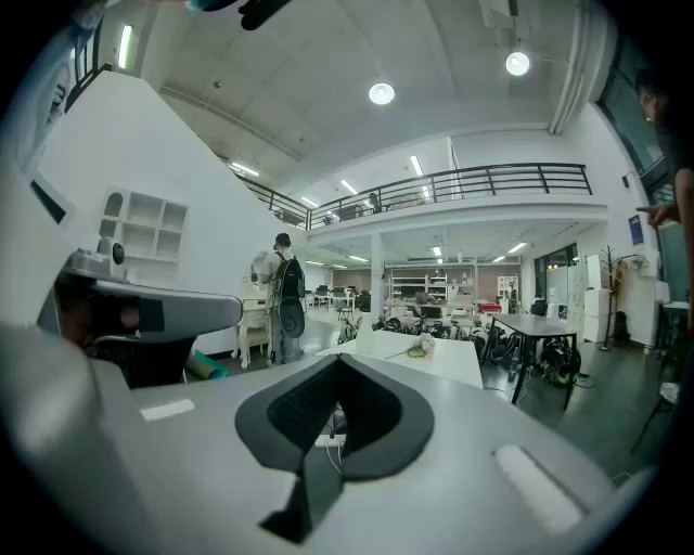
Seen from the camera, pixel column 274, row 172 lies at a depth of 6.07 m.
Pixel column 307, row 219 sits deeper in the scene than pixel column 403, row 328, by 2.55 m.
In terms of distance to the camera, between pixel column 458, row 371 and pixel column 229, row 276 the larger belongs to pixel column 229, row 276.
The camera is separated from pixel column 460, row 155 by 2.85 m.
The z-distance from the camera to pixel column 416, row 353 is 0.69 m.
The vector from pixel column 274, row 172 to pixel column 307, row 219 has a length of 3.16 m.
